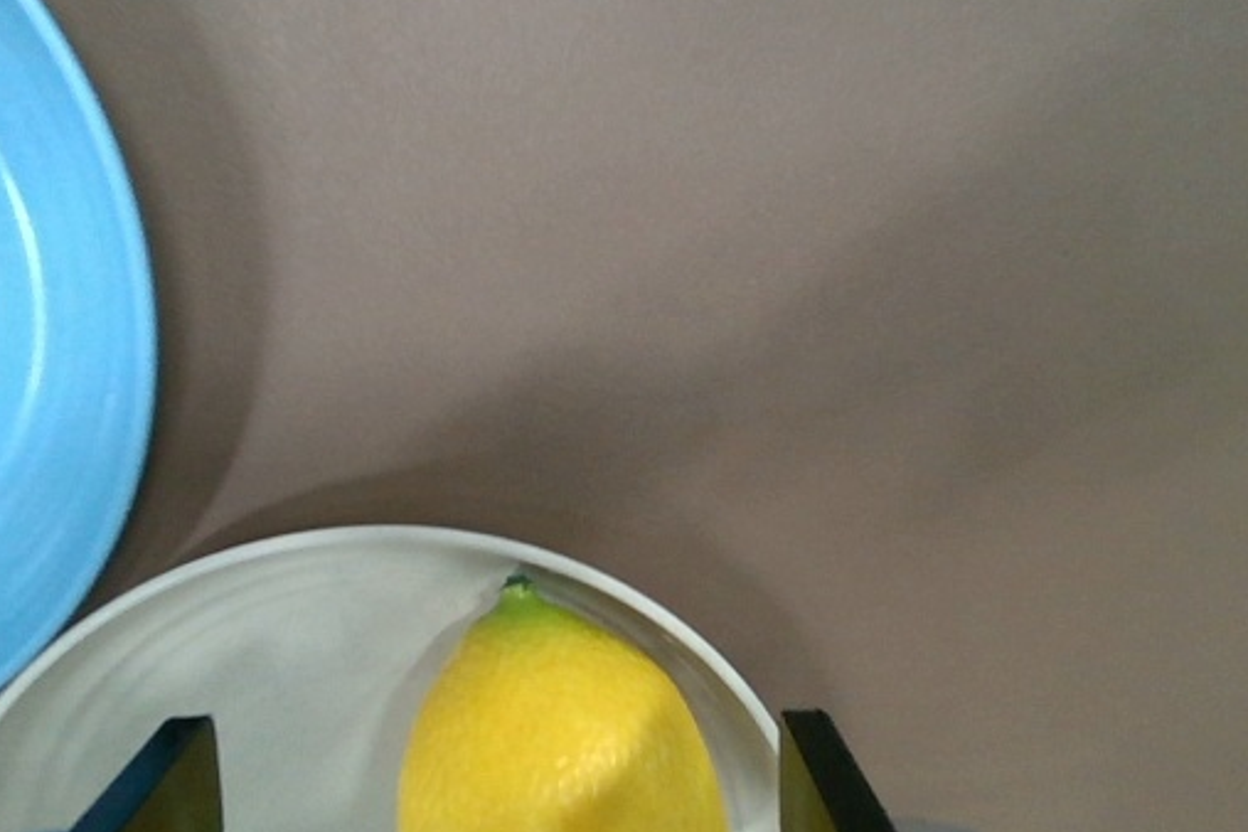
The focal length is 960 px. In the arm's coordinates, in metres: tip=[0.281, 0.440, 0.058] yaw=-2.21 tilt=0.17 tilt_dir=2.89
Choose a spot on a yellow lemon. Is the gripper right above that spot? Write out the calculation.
Yellow lemon: pixel (562, 796)
Going straight down, the gripper lands at: (502, 721)
Gap right in the picture ≈ 0.010 m
Gap up in the picture ≈ -0.008 m
Picture right, in the arm's axes = (cos(yaw), sin(yaw)) = (cos(-2.21), sin(-2.21)) = (-0.597, -0.803)
Picture up, in the arm's axes = (-sin(yaw), cos(yaw)) = (0.803, -0.597)
Move = gap right × picture right + gap up × picture up = 0.010 × (-0.597, -0.803) + (-0.008) × (0.803, -0.597) = (-0.012, -0.003) m
Target = tip + move = (0.281, 0.440) + (-0.012, -0.003) = (0.269, 0.437) m
Distance to move = √((-0.012)² + (-0.003)²) = 0.012 m
Lined up (within 0.02 m)? 0.012 < 0.02, so yes
